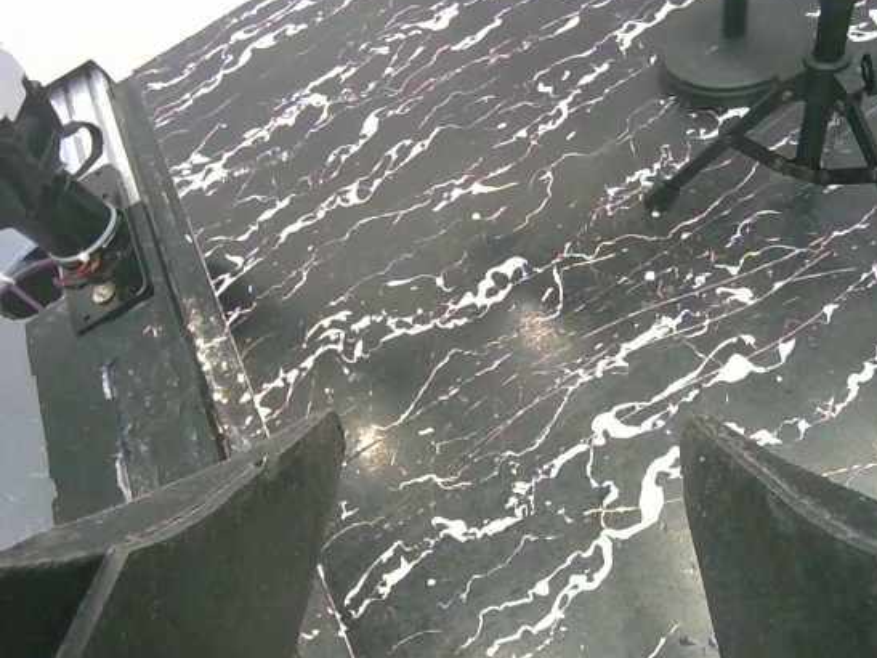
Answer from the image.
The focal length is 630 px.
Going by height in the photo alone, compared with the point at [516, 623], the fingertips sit higher.
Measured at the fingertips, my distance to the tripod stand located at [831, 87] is 10.7 inches.
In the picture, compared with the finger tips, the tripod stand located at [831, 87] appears higher.
